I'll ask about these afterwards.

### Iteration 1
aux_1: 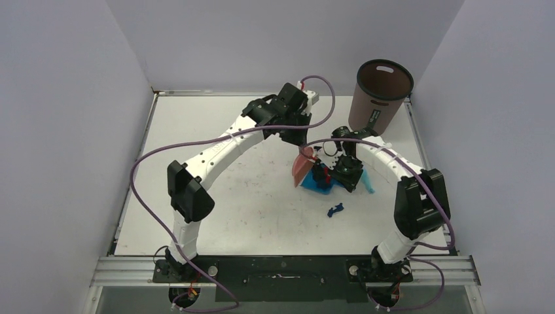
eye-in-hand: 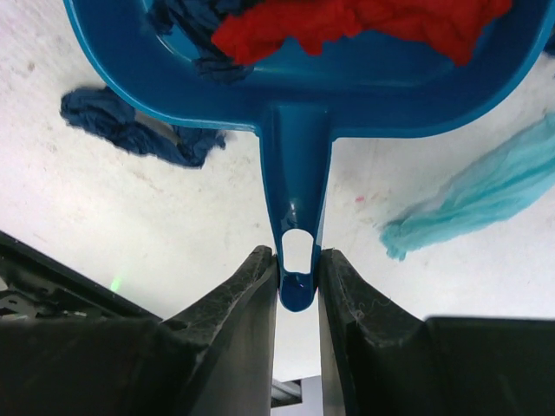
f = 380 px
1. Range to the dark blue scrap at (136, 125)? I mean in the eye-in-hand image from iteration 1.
roughly 172 millimeters
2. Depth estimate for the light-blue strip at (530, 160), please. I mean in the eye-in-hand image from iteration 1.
roughly 174 millimeters

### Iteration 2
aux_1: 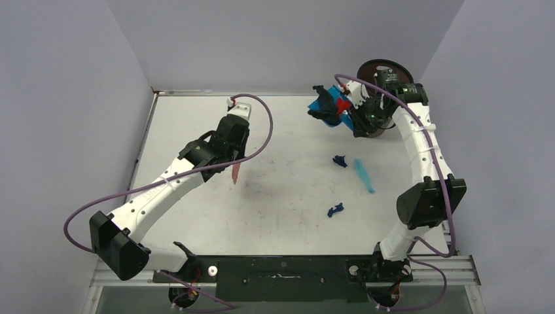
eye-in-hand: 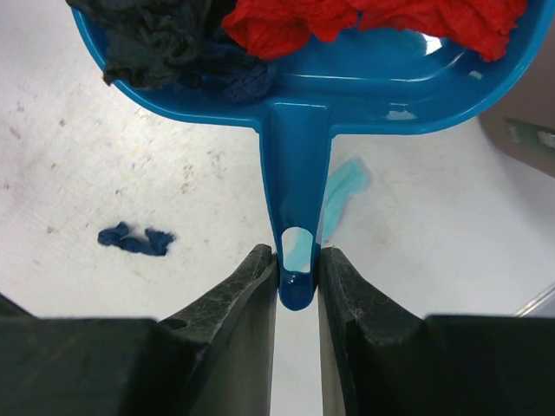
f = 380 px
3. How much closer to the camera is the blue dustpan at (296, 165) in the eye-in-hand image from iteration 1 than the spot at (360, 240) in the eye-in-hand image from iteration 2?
271 millimeters
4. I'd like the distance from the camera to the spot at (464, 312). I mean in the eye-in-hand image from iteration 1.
roughly 317 millimeters
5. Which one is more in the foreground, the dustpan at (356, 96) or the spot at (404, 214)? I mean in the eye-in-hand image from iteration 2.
the dustpan at (356, 96)
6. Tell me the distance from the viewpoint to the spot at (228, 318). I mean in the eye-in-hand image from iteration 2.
roughly 75 millimeters
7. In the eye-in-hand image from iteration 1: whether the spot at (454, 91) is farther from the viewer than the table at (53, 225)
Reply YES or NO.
NO
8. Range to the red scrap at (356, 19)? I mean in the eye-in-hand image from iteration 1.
roughly 112 millimeters
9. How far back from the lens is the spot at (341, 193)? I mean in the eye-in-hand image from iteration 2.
roughly 351 millimeters
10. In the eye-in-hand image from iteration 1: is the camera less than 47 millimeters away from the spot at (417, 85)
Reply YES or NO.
NO
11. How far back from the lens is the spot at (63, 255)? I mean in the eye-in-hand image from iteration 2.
roughly 399 millimeters
